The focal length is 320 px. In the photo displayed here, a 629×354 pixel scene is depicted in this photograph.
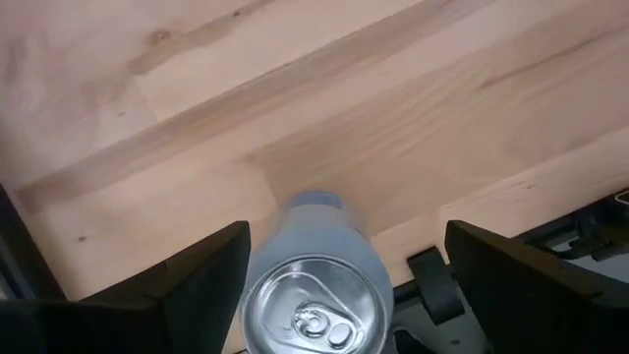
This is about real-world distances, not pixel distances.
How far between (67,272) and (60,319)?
26.9 cm

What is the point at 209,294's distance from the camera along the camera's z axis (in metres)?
0.077

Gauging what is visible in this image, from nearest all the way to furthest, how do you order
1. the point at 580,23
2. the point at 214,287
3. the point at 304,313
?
the point at 214,287 < the point at 304,313 < the point at 580,23

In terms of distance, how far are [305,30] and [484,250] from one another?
19.2 centimetres

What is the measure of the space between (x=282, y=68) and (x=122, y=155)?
0.134m

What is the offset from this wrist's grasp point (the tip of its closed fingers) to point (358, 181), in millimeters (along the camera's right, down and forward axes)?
(20, -18, 126)

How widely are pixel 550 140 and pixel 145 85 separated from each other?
297mm

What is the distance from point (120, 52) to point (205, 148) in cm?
9.0

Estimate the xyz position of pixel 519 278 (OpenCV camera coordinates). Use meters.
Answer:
(0.046, 0.023, 0.072)

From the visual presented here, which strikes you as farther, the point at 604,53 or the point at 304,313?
the point at 604,53

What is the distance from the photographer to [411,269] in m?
0.237

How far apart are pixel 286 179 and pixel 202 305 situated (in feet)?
0.537

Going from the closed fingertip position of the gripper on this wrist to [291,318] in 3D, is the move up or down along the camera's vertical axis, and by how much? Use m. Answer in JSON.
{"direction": "down", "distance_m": 0.032}

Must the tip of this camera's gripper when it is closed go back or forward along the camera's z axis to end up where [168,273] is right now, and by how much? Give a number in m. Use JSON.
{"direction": "back", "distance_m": 0.042}

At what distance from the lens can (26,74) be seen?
0.226 metres

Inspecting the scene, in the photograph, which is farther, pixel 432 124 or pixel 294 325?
pixel 432 124

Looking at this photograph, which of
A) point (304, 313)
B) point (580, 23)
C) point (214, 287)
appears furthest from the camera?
point (580, 23)

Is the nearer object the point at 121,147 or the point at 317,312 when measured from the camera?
the point at 317,312

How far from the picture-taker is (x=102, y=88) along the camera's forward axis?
0.227 m

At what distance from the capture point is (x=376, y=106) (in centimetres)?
22.8

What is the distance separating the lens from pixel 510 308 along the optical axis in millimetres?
76

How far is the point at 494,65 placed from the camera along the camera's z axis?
0.735ft

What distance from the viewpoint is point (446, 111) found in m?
0.228

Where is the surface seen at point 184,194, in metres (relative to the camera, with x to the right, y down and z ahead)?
(-0.099, 0.010, 0.237)

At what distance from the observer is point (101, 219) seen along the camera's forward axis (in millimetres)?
240

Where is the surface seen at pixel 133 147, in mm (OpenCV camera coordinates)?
(-135, -24, 233)

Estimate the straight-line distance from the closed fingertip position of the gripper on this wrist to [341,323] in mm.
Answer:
34
